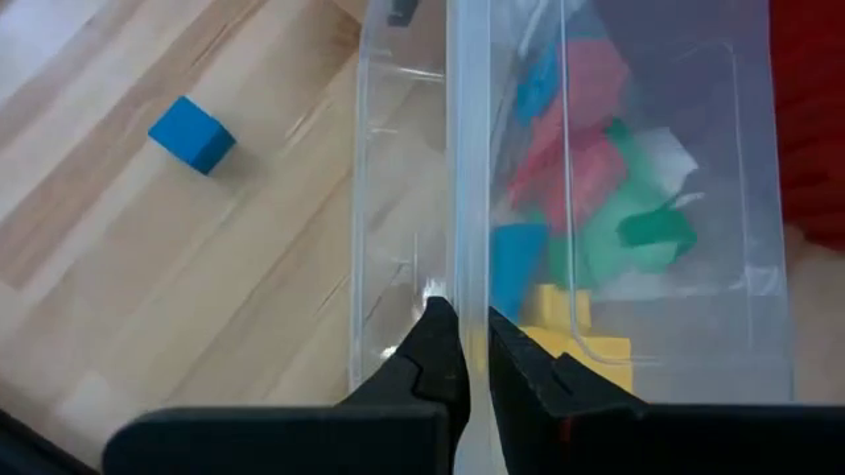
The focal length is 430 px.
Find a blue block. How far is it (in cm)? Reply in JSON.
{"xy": [189, 132], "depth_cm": 24.8}
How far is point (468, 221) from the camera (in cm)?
10.1
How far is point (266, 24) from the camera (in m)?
0.28
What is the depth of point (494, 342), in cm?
8.2
